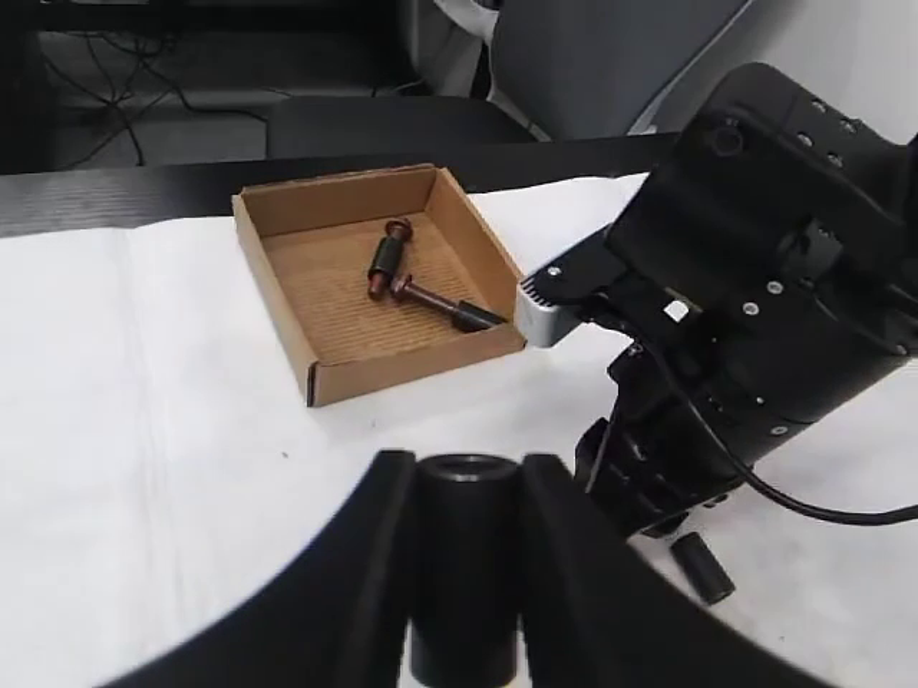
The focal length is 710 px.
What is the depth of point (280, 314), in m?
0.416
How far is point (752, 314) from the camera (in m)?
0.247
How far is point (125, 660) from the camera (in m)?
0.305
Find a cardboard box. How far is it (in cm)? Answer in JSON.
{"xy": [416, 359], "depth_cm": 41.9}
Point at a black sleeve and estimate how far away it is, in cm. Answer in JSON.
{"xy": [462, 574], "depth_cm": 10.2}
